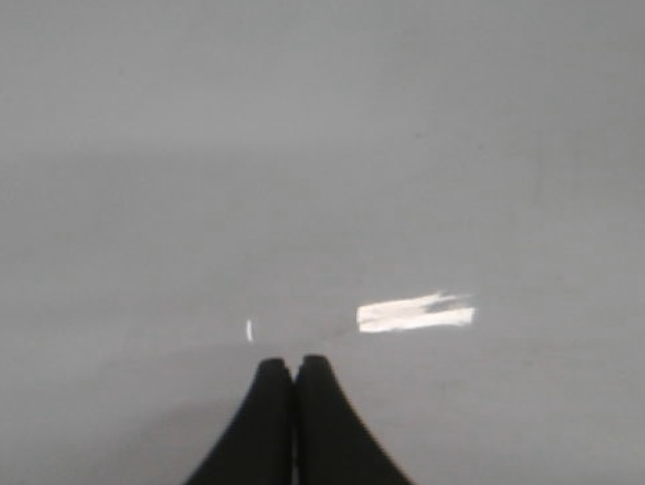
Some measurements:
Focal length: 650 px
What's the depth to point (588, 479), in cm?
16.8

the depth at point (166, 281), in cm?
17.0

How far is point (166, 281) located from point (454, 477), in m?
0.090

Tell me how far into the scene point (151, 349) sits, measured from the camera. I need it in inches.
6.7

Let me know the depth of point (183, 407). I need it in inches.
6.8

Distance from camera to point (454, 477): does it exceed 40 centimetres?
Nope

